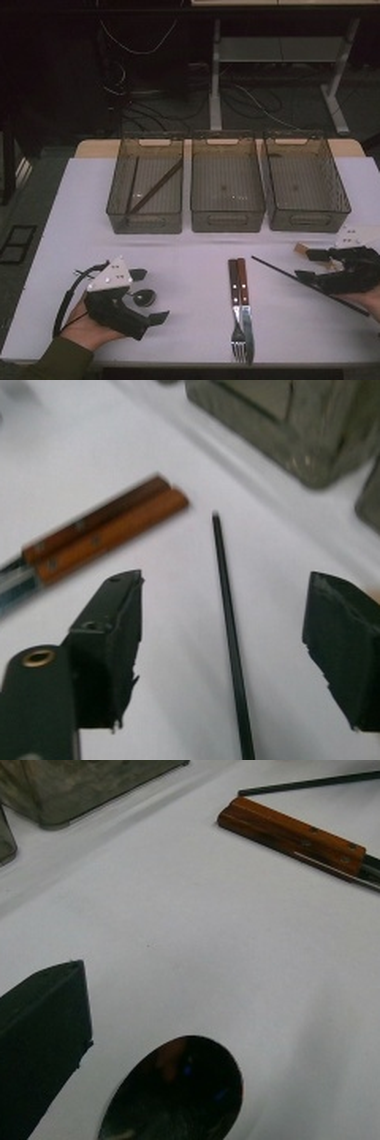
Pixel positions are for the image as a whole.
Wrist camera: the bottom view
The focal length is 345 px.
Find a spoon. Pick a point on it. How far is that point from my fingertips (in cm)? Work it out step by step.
Where the fingertips would meet: at (255, 972), depth: about 11.4 cm
Spoon: at (176, 1088), depth: about 10.9 cm
Ahead = object depth - fingertip depth = 10.9 - 11.4 = -0.5 cm
Right of the fingertips: about -2.5 cm
Down from the fingertips: about 3.6 cm
Straight-line distance = sqrt(ahead^2 + right^2 + down^2) = sqrt((-0.5)^2 + (-2.5)^2 + 3.6^2) = 4.4 cm
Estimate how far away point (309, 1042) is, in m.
0.142
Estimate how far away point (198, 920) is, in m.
0.178
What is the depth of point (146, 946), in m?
0.163
